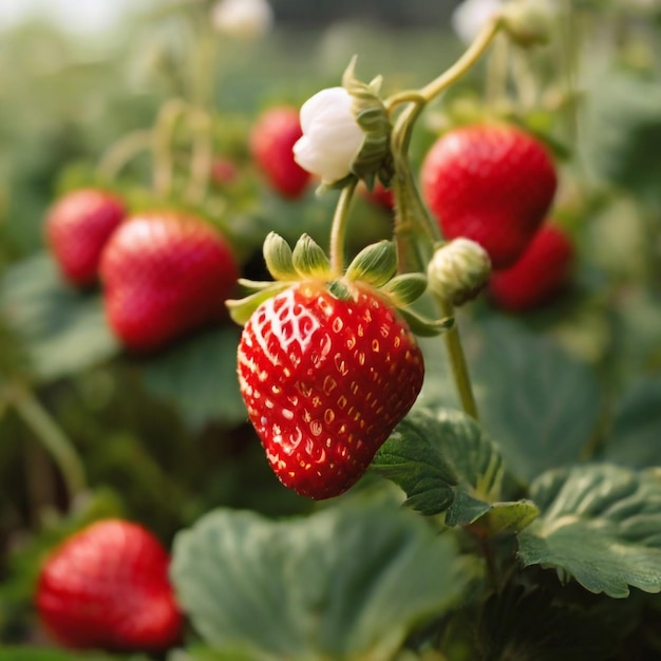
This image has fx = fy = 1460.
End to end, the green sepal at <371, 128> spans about 2 centimetres.
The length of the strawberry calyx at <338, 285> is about 4 centimetres.
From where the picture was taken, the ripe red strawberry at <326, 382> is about 24 centimetres away.
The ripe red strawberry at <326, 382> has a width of 4 centimetres.
